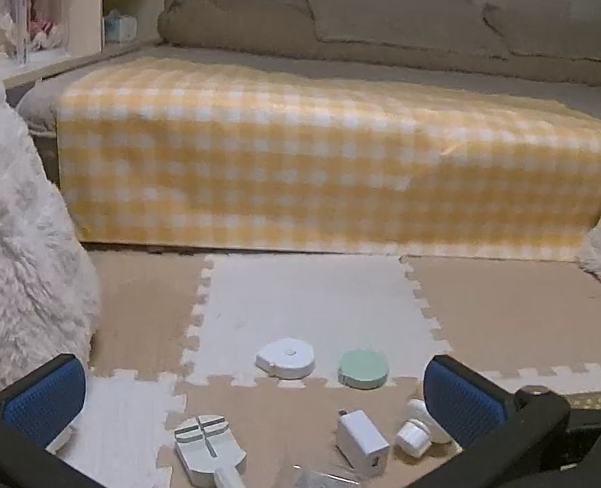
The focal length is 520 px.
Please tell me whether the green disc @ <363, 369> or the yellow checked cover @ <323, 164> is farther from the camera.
the yellow checked cover
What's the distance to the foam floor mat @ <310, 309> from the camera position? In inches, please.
approx. 24.7in
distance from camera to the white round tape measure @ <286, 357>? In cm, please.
approx. 51.6cm
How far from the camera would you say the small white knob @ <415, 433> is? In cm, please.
approx. 40.5cm
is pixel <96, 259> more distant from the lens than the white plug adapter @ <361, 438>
yes
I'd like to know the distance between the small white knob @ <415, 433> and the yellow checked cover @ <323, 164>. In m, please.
approx. 0.397m
